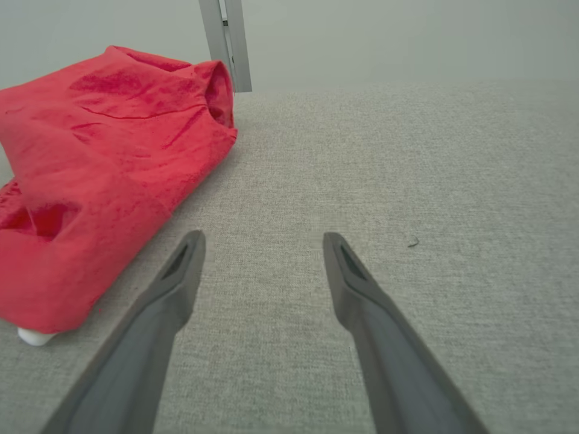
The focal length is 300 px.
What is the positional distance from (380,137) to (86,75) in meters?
0.234

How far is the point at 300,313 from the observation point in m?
0.144

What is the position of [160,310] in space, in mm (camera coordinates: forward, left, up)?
(70, 32, -23)

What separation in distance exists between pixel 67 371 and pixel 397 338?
145 millimetres

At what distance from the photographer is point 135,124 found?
19.4 cm

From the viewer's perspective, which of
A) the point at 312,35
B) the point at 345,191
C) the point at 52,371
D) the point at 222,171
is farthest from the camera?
the point at 312,35

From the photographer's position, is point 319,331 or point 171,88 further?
point 171,88

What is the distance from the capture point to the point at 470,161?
22.2 cm

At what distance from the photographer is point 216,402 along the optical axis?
119 mm

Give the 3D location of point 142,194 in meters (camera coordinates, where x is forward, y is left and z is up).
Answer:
(0.151, 0.079, 0.012)

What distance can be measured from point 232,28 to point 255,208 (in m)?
0.523

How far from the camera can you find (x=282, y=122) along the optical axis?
0.905 ft

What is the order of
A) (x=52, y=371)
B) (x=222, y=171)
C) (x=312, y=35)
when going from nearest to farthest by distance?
(x=52, y=371) → (x=222, y=171) → (x=312, y=35)

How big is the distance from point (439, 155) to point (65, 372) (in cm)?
26.2

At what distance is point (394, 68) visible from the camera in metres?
0.608

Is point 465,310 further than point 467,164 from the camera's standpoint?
No

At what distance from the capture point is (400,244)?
171 millimetres

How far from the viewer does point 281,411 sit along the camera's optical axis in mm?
118

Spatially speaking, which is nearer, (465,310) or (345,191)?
(465,310)

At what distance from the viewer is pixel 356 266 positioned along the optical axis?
0.092m

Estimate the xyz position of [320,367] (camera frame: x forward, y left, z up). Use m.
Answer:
(0.128, -0.013, -0.064)

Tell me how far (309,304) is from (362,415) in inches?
1.90

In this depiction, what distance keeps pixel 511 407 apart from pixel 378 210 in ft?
0.351
